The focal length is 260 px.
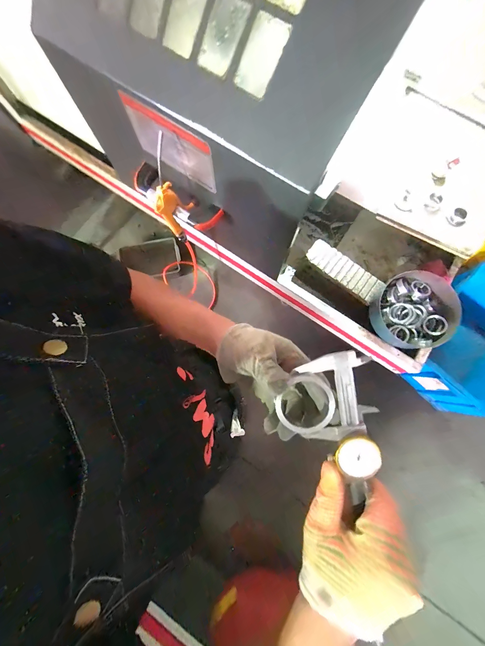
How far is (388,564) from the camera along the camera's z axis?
190 millimetres

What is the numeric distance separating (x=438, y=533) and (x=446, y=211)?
1.668 metres

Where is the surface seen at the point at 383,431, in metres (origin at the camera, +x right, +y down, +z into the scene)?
(0.832, 0.640, 1.510)

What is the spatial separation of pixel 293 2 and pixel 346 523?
0.578 metres

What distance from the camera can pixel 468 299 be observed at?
128.2 cm

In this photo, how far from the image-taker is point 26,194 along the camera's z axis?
1.488 metres

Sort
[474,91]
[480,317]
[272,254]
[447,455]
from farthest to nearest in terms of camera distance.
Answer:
1. [447,455]
2. [480,317]
3. [474,91]
4. [272,254]

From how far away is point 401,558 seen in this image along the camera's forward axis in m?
0.196

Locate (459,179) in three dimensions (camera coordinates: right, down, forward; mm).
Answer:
(581, -384, 682)

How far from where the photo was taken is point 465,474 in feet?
4.533

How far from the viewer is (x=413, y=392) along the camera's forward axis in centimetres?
151.2

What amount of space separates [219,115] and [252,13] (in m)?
0.188

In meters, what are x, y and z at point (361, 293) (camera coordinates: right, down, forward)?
(0.343, -0.084, 0.734)

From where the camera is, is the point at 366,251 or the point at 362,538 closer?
the point at 362,538

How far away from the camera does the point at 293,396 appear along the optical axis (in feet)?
0.891

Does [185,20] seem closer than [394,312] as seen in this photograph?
Yes

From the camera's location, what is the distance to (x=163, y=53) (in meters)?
0.396

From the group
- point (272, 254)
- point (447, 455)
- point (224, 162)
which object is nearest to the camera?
point (224, 162)

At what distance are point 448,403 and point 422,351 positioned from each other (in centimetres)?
84.6

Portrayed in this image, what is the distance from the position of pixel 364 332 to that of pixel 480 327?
1.088 meters

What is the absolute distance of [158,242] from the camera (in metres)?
1.488

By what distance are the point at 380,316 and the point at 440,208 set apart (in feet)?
1.052

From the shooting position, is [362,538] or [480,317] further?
[480,317]
